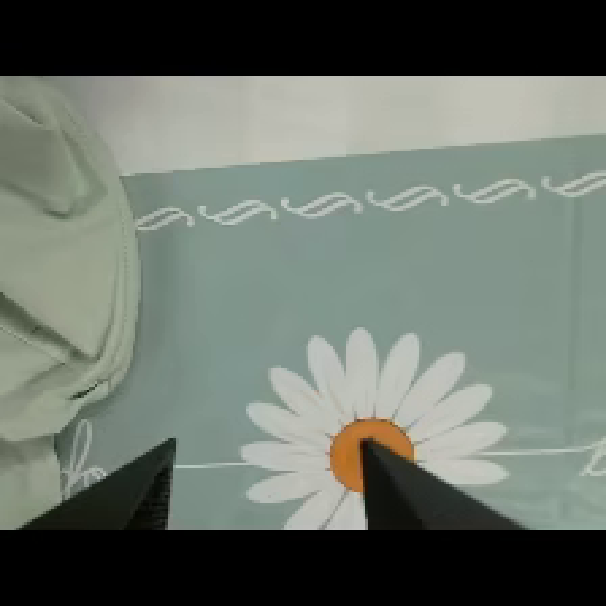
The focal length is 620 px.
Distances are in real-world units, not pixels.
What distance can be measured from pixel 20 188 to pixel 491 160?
0.648 feet

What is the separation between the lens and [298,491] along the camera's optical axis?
29.3 centimetres

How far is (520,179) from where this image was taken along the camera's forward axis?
25.5 centimetres

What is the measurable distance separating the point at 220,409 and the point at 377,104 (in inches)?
5.82

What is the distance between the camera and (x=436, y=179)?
0.26 metres

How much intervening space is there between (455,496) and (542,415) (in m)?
0.15

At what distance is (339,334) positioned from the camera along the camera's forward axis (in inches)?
10.81

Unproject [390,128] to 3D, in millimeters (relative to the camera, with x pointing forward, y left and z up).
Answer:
(253, -52, 85)

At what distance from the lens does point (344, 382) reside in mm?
280

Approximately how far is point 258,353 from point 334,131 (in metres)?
0.10

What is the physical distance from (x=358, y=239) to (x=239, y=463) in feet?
0.38

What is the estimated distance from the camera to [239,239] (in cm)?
26.6

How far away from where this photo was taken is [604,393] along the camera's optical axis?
0.27 m

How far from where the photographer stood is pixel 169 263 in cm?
27.0

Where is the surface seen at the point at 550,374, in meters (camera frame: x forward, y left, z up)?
(0.273, -0.126, -0.016)

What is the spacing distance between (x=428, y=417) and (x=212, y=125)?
0.16 meters

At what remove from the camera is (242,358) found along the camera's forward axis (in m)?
0.28

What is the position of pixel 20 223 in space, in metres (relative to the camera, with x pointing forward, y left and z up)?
(0.269, 0.105, 0.050)
